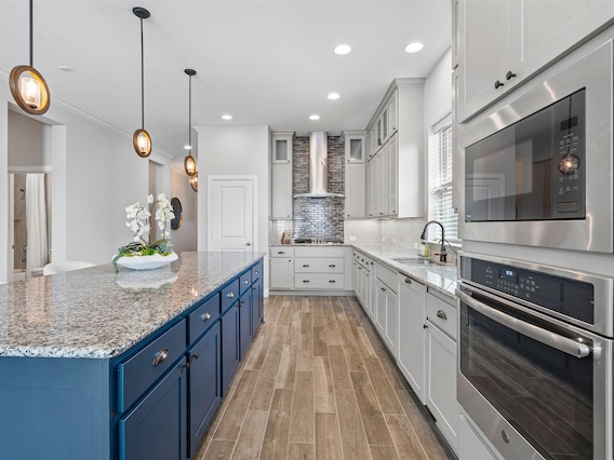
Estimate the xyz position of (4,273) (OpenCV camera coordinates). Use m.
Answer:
(-3.38, 0.49, 3.38)

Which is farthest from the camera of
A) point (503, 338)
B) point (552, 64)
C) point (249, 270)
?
point (249, 270)

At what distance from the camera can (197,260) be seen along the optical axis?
2835 mm

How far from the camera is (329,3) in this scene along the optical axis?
2.45 meters

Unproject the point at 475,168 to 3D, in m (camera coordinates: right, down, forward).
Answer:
(0.61, -0.22, 1.15)

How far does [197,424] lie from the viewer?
1543 mm

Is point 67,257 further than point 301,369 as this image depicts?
Yes

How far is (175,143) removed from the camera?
6603 mm

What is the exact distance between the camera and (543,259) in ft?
2.79

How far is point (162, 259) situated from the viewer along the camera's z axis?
7.37ft

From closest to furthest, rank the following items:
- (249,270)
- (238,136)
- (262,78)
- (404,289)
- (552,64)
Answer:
(552,64) → (404,289) → (249,270) → (262,78) → (238,136)

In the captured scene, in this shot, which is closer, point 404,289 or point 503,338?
point 503,338

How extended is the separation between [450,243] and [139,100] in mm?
4368

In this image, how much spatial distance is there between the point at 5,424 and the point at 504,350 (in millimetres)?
1490

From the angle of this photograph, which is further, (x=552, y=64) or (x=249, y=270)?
(x=249, y=270)

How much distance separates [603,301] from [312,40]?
301 cm

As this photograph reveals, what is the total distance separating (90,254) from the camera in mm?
4899

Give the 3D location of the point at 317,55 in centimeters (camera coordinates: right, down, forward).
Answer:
(10, -177, 316)

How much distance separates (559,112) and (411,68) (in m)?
3.07

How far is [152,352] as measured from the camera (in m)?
1.06

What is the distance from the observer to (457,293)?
129cm

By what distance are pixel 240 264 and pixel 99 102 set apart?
11.6 ft

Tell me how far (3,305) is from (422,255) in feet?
10.9
